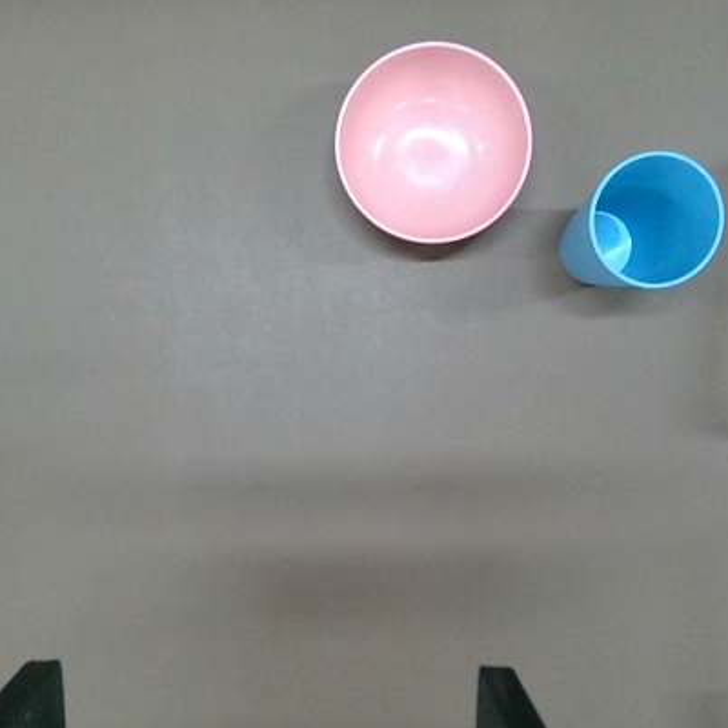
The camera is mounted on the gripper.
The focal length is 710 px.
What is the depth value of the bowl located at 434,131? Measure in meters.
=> 0.524 meters
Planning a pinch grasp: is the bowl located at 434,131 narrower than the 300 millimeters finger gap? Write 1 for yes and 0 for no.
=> 1
